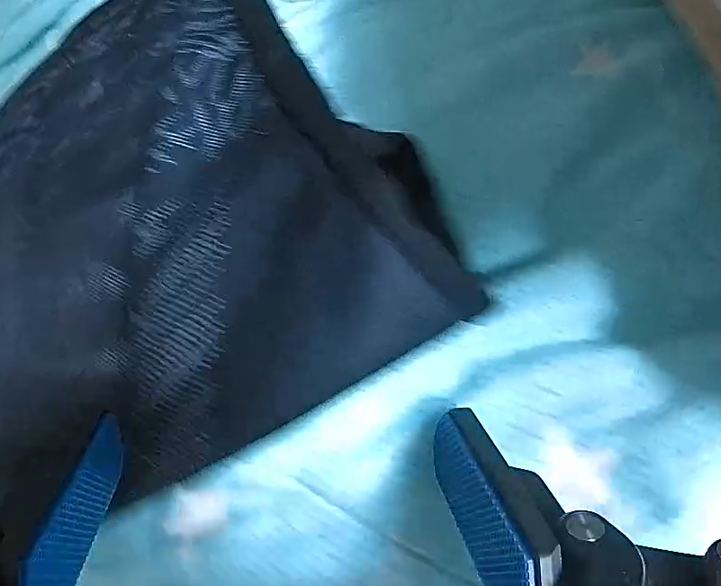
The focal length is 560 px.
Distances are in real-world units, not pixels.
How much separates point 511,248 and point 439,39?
8.8cm

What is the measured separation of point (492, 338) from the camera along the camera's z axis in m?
0.137

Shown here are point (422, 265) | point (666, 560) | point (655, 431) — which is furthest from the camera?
point (422, 265)

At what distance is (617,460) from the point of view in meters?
0.112

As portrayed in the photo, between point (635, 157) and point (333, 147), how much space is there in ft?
0.311

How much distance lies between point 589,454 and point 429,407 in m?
0.042

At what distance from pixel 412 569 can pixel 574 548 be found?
0.061 metres

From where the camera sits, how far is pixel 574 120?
0.498 feet

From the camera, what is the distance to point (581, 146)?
0.148 metres

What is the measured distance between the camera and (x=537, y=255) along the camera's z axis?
14.1 cm

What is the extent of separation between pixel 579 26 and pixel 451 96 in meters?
0.054

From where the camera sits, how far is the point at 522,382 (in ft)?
0.428

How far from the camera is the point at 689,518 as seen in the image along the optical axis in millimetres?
99

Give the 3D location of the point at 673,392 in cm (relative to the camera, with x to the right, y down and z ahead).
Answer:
(7.2, 2.3, 11.1)

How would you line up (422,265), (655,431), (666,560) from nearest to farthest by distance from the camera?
(666,560), (655,431), (422,265)

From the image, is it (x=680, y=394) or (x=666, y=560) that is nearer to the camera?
(x=666, y=560)

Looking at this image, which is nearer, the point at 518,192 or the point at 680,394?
the point at 680,394

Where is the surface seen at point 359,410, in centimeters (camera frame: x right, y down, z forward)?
(0.0, 3.1, 14.6)

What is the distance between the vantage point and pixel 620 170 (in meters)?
0.140

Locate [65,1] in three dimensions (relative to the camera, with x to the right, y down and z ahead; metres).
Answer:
(-0.371, -0.379, 0.572)

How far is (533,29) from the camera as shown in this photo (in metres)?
0.170

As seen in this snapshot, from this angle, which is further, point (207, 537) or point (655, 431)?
point (207, 537)

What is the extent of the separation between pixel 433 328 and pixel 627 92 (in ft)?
0.307
